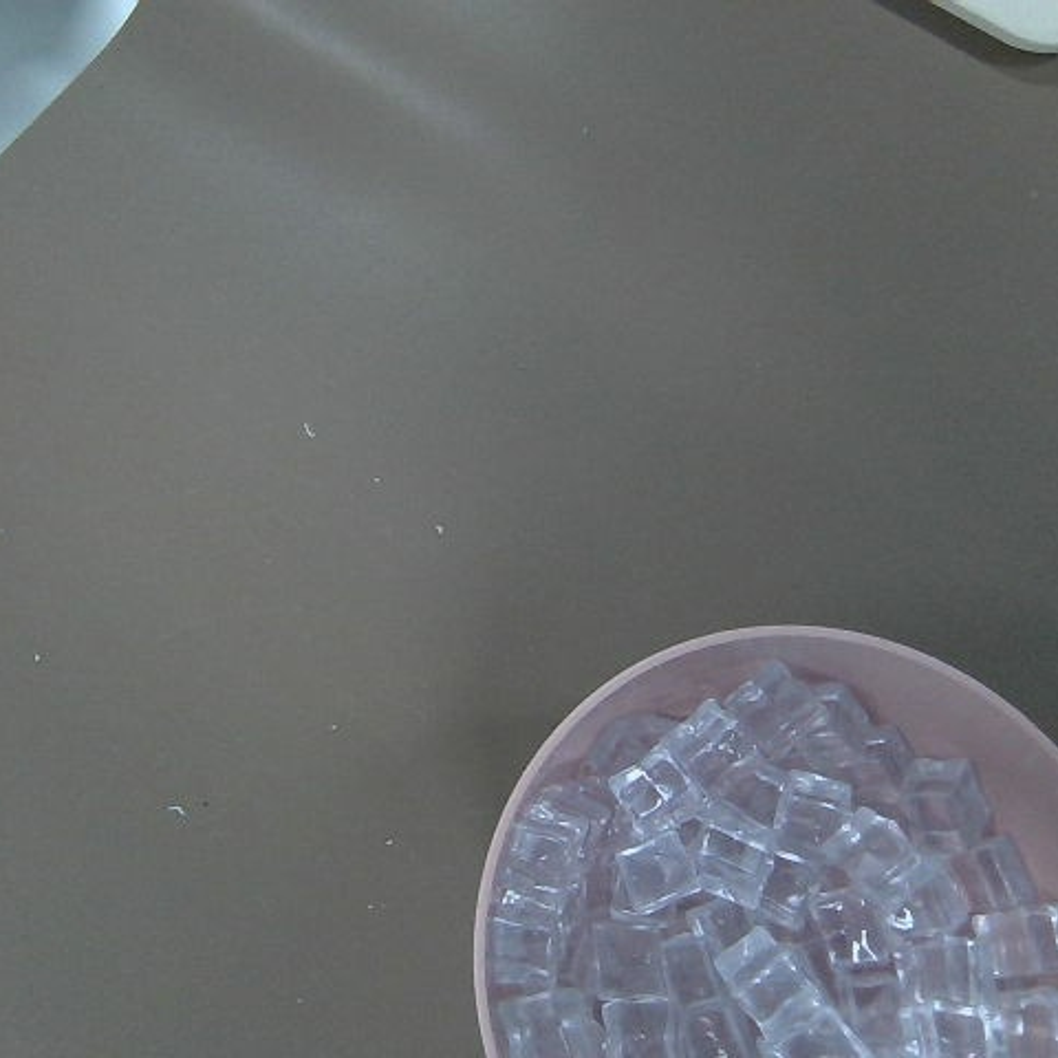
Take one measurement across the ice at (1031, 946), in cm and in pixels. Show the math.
Real size ≈ 2.0 cm
Opposite edges: (1026, 909), (1035, 974)
Size in pixels = √((1035 - 1026)² + (974 - 909)²) = 66 px
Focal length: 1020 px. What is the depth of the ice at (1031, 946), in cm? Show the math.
Distance from the camera = focal length × real size / size in pixels = 1020 × 2.0 / 66 = 30.9 cm
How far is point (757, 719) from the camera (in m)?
0.353
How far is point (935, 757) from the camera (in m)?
0.354
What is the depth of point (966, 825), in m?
0.346
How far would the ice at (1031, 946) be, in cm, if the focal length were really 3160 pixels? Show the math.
Distance from the camera = focal length × real size / size in pixels = 3160 × 2.0 / 66 = 95.8 cm
